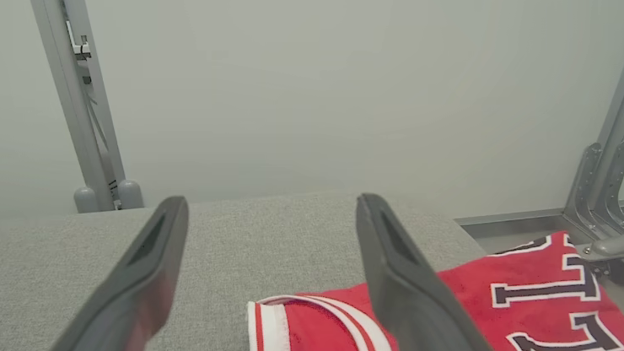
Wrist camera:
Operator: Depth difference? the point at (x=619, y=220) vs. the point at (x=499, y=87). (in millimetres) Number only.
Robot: 163
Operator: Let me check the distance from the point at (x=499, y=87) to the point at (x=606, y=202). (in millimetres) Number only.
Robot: 396
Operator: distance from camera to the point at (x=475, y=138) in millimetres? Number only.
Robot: 825
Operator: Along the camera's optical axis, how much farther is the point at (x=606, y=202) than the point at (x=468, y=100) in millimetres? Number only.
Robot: 171
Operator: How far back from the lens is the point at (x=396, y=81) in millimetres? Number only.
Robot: 726
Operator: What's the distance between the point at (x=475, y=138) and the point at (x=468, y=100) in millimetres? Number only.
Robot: 86
